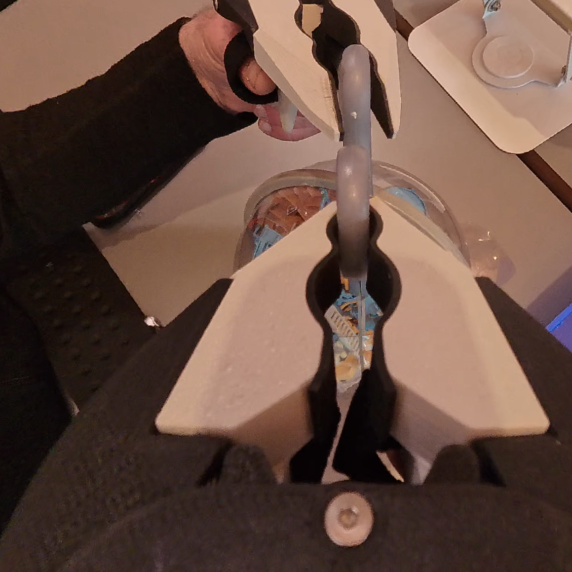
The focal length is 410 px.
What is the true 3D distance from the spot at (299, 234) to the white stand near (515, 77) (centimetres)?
around 48.3 cm
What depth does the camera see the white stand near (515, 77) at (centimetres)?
around 42.9 cm
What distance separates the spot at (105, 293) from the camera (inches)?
around 20.1 in
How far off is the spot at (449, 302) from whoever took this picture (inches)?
around 3.3 in
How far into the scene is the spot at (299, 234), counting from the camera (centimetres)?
around 11.0 cm
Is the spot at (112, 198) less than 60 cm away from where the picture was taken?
yes
